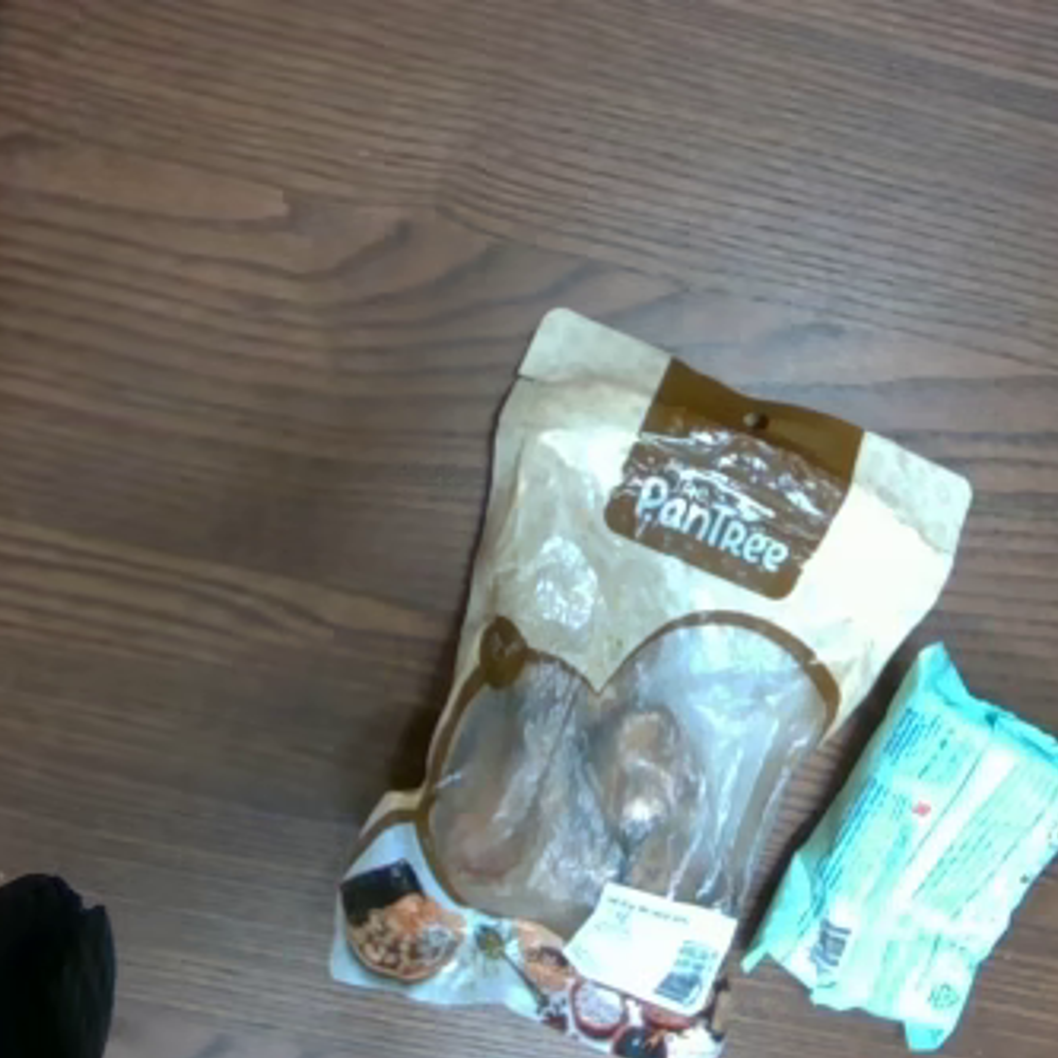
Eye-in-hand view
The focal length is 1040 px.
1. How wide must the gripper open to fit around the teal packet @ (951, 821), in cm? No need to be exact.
Approximately 7 centimeters.
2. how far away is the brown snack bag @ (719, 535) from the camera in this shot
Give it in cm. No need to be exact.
Estimated at 34 centimeters.
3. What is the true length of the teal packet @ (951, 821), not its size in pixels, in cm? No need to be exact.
12 centimeters or so.
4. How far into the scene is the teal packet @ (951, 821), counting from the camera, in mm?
339 millimeters, roughly.
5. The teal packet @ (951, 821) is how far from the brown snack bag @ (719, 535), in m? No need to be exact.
0.12 meters or so.
